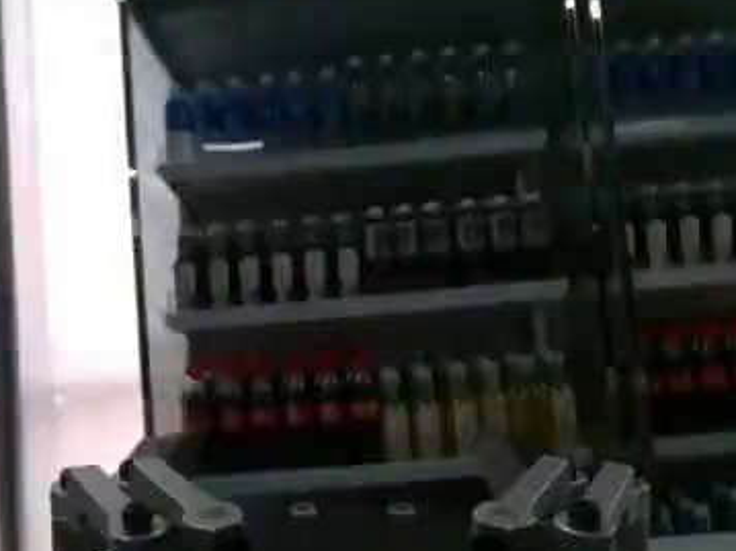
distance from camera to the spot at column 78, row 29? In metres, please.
The distance between the camera and the spot at column 78, row 29 comes out to 2.17 m.
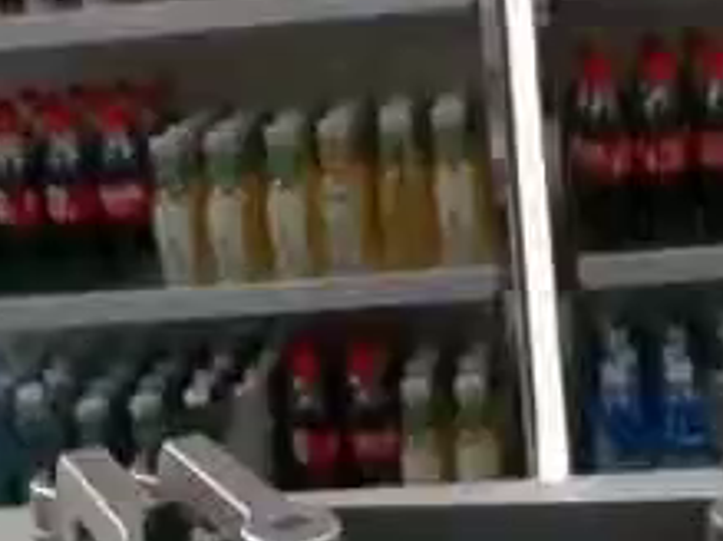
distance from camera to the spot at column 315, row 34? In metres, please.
The distance between the camera and the spot at column 315, row 34 comes out to 1.67 m.
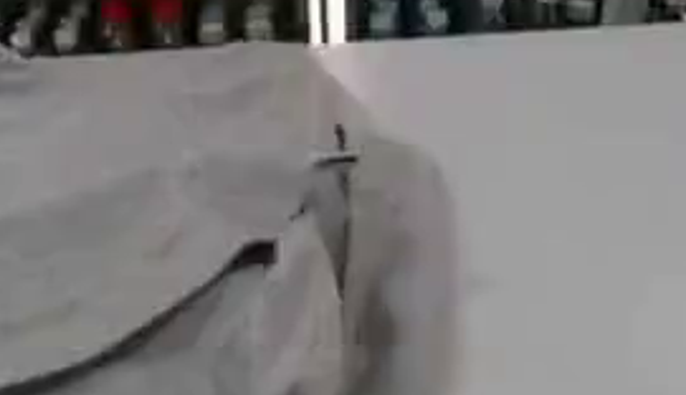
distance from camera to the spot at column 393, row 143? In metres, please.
The distance between the camera and the spot at column 393, row 143 comes out to 0.39 m.
